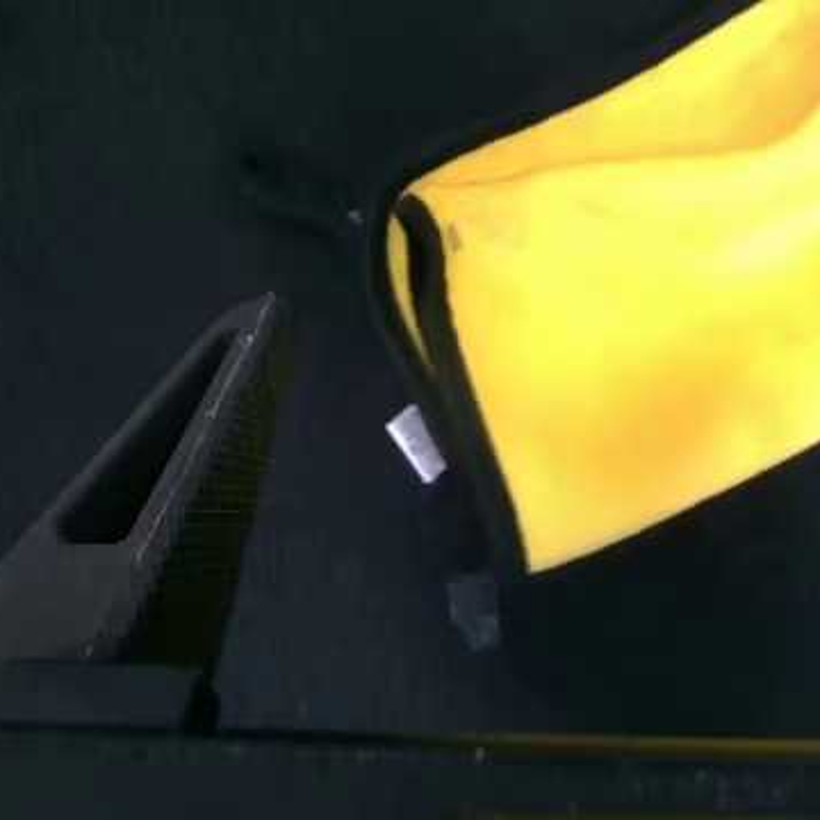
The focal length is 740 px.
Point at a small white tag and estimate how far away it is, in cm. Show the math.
Position in the image: (406, 429)
Edges: (398, 415), (439, 475)
Span in the image = sqrt((439 - 398)^2 + (475 - 415)^2) = 73 px
Actual span: about 2.4 cm
Distance from the camera = focal length * actual span / span in the image = 740 * 2.4 / 73 = 24.3 cm
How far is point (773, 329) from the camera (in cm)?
23.2
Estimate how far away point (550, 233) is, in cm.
23.1
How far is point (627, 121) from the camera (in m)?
0.239
